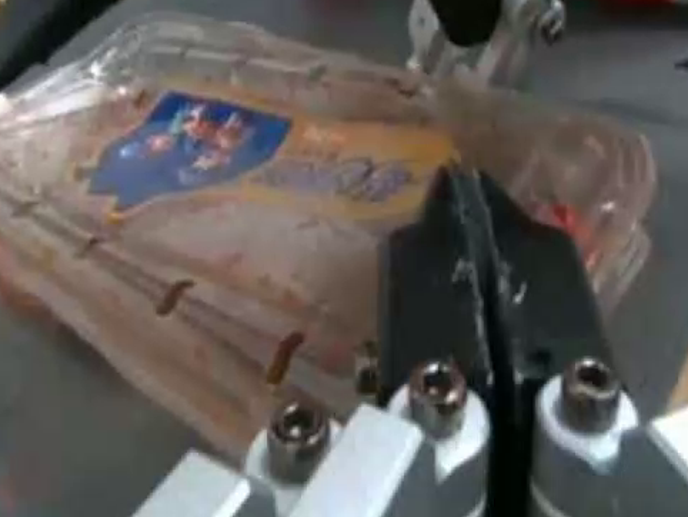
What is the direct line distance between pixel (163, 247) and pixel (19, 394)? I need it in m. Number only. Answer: 0.060
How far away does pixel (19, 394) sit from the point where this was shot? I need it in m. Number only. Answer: 0.198
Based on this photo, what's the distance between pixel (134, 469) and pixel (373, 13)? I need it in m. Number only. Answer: 0.245
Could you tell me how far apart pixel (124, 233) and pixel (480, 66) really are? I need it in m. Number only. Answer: 0.099
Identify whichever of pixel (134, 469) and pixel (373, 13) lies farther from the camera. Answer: pixel (373, 13)
